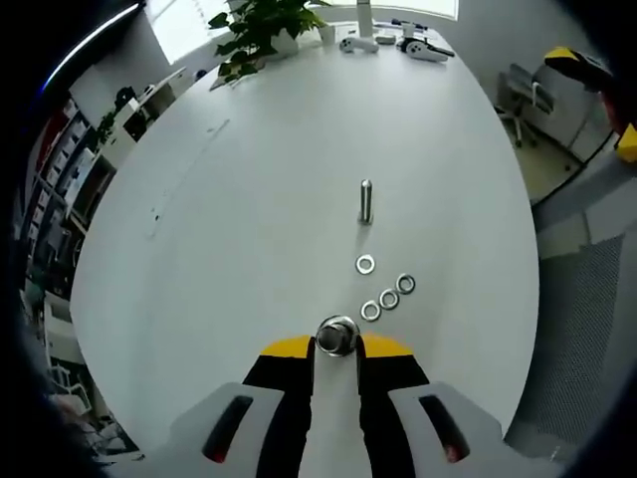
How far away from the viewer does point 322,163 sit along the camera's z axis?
10.25 inches

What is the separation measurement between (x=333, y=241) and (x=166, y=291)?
239 millimetres

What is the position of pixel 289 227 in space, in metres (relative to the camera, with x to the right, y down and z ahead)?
(-0.048, -0.018, 0.229)

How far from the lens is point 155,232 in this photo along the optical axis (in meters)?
0.263

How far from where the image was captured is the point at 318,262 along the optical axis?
0.209 m

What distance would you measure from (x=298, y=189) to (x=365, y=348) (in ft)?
0.667

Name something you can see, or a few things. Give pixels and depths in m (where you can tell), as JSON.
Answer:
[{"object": "single loose washer", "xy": [365, 264], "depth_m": 0.203}, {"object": "office chair", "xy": [524, 100]}, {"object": "white desk", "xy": [249, 229], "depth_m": 0.235}, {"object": "shiny metal washer", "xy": [337, 336], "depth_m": 0.119}, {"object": "threaded stud", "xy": [365, 201], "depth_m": 0.184}, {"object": "potted plant", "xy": [261, 29]}]

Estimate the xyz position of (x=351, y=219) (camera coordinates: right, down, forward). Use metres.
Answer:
(0.021, -0.025, 0.223)

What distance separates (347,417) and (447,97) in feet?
1.789

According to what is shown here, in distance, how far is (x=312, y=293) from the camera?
0.650 ft

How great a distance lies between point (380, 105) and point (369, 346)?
368 millimetres

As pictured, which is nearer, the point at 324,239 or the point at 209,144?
the point at 324,239

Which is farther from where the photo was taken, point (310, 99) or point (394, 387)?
point (310, 99)

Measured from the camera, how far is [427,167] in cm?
24.0

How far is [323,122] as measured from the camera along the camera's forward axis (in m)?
0.298

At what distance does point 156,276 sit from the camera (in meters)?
0.230

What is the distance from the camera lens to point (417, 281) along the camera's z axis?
189 mm

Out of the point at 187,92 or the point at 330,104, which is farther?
the point at 187,92
